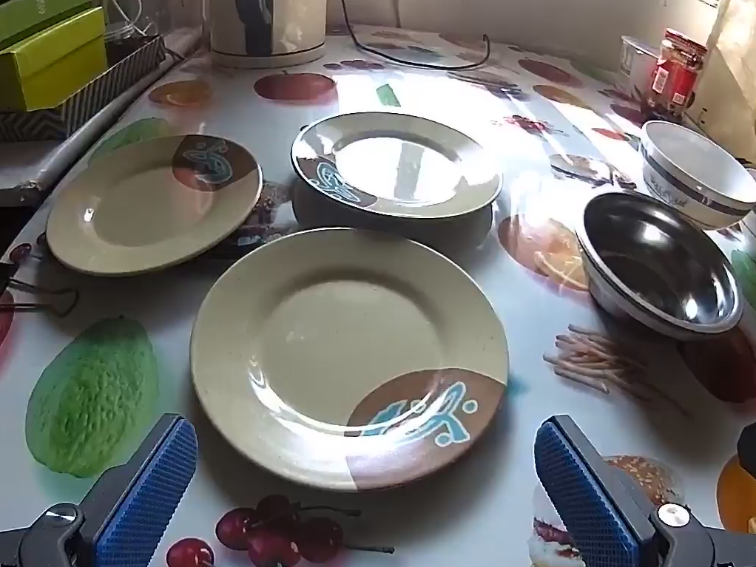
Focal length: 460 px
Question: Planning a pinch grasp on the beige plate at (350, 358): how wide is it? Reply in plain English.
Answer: The beige plate at (350, 358): about 14.6 cm.

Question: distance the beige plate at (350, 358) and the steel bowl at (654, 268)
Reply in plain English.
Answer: That's roughly 22.2 cm.

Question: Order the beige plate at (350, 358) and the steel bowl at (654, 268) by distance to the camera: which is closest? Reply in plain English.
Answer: The beige plate, it seems.

